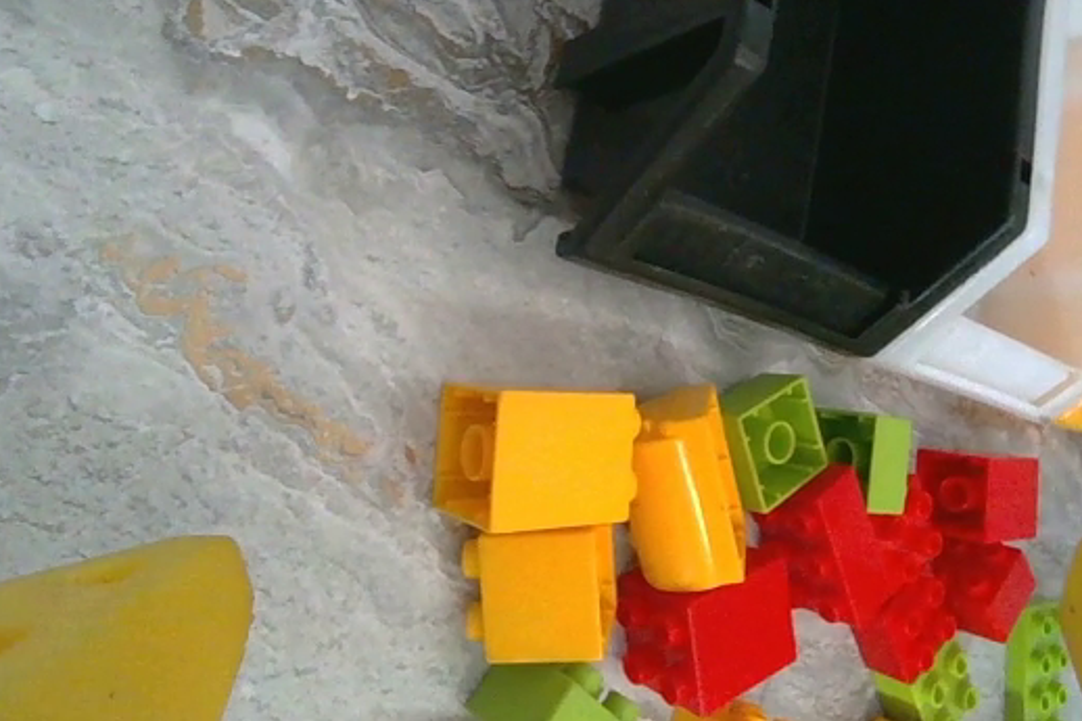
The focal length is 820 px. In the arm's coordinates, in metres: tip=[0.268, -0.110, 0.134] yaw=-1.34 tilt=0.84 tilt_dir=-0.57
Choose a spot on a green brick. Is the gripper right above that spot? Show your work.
Green brick: pixel (546, 711)
Going straight down, the gripper lands at: (322, 469)
Offset right in the picture ≈ 0.044 m
Offset up in the picture ≈ -0.057 m
Picture right, in the arm's axes = (cos(yaw), sin(yaw)) = (cos(-1.34), sin(-1.34)) = (0.229, -0.973)
Picture up, in the arm's axes = (-sin(yaw), cos(yaw)) = (0.973, 0.229)
Move = offset right * picture right + offset up * picture up = 0.044 * (0.229, -0.973) + (-0.057) * (0.973, 0.229) = (-0.045, -0.056) m
Target = tip + move = (0.268, -0.110) + (-0.045, -0.056) = (0.223, -0.166) m
Length of the move = sqrt((-0.045)^2 + (-0.056)^2) = 0.072 m
Lined up (within 0.02 m)? 0.072 >= 0.02, so no
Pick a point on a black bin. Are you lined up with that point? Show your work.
Black bin: pixel (803, 76)
Going straight down, the gripper lands at: (322, 469)
Offset right in the picture ≈ 0.160 m
Offset up in the picture ≈ 0.127 m
Picture right, in the arm's axes = (cos(yaw), sin(yaw)) = (cos(-1.34), sin(-1.34)) = (0.229, -0.973)
Picture up, in the arm's axes = (-sin(yaw), cos(yaw)) = (0.973, 0.229)
Move = offset right * picture right + offset up * picture up = 0.160 * (0.229, -0.973) + 0.127 * (0.973, 0.229) = (0.160, -0.127) m
Target = tip + move = (0.268, -0.110) + (0.160, -0.127) = (0.428, -0.237) m
Length of the move = sqrt(0.160^2 + (-0.127)^2) = 0.204 m
Lined up (within 0.02 m)? 0.204 >= 0.02, so no
